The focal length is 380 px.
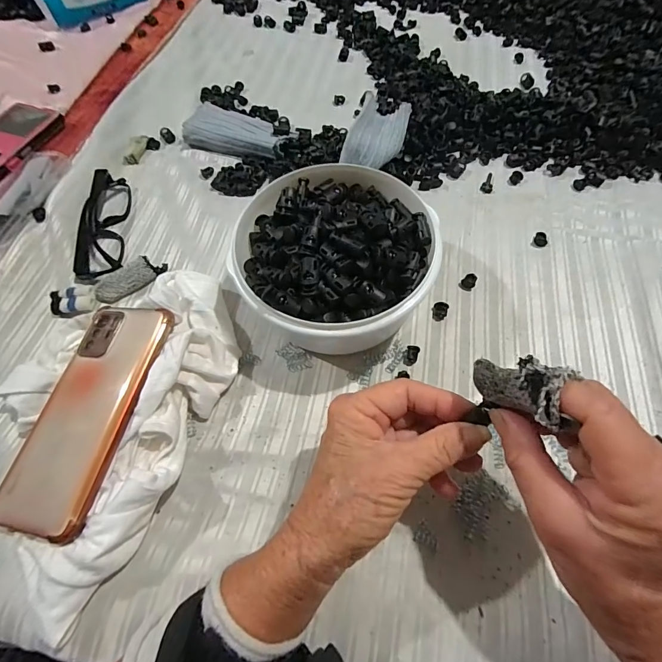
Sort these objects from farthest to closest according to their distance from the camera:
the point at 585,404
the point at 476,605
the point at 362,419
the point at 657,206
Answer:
the point at 657,206 → the point at 476,605 → the point at 362,419 → the point at 585,404

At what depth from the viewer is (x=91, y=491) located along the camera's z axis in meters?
0.26

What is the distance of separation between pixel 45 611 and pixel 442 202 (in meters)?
0.44

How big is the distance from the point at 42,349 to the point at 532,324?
1.364ft

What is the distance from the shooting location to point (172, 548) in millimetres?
265

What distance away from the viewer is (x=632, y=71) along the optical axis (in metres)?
0.43

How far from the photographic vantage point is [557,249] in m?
0.36

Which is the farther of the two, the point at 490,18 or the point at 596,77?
the point at 490,18

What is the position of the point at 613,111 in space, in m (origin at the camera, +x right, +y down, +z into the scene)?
(0.326, -0.254, 0.404)

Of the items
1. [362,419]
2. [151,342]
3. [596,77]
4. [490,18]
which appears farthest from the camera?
[490,18]

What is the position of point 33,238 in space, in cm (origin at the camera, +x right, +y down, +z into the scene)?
(-29.3, -9.3, 37.7)

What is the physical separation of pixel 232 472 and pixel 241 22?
0.67m

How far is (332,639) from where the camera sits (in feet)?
0.79

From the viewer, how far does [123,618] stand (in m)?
0.25

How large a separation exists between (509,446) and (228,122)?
435 mm

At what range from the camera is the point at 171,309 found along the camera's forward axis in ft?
1.02

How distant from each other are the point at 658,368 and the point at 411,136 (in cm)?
32.2

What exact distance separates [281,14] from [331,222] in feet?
1.76

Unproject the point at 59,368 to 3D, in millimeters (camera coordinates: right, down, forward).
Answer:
(-215, 28, 311)

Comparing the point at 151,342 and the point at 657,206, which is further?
the point at 657,206

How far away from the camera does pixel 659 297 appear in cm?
32.6

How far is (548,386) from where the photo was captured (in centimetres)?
16.9

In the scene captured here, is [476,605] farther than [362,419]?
Yes
